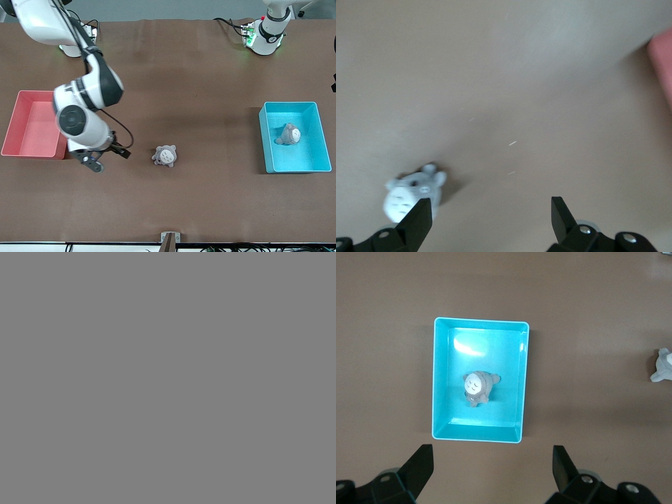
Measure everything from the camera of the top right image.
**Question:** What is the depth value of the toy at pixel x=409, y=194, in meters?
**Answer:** That's 0.342 m.

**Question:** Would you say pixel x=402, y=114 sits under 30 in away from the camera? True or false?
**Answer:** True.

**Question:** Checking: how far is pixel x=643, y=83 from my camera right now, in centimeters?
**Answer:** Around 34.8 cm.

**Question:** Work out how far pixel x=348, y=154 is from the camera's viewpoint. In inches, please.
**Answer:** It's roughly 14.7 in from the lens.

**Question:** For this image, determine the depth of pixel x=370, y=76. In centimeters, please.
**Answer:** Approximately 34.5 cm.

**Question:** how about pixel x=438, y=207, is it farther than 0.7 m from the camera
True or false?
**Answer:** False.

